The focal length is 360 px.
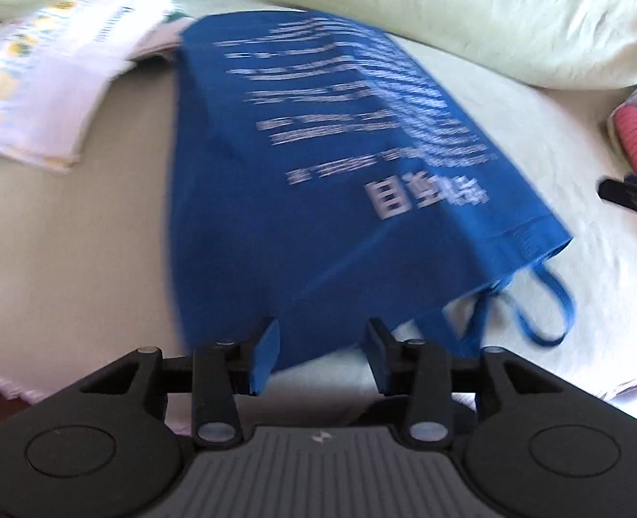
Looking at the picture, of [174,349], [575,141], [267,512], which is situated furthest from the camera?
[575,141]

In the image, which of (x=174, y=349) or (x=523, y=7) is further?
(x=523, y=7)

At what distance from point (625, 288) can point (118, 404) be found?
566 mm

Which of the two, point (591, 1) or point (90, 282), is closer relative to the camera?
point (90, 282)

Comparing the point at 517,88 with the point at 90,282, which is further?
the point at 517,88

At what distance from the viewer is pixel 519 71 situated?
1.919 feet

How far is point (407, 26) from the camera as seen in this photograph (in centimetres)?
52.6

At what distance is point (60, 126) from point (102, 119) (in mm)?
51

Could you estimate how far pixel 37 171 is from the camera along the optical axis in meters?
0.256

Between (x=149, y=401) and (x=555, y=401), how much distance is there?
0.091 metres

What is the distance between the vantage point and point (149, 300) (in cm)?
24.3

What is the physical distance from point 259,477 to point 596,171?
0.725 metres

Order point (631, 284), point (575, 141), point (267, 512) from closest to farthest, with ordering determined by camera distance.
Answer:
point (267, 512) < point (631, 284) < point (575, 141)

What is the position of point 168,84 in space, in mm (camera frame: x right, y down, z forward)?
(-167, -191, 340)

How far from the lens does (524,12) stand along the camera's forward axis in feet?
1.551

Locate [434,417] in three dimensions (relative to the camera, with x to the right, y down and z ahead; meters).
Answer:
(0.023, 0.032, 0.065)

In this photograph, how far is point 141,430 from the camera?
0.057 metres

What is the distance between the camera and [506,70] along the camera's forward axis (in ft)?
1.917

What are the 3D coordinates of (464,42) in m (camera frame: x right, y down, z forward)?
(0.265, -0.395, 0.534)

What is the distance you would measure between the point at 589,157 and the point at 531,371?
69.0cm

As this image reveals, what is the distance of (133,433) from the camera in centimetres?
5.6

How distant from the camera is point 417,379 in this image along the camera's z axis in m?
0.081

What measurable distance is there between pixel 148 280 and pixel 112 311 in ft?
0.122
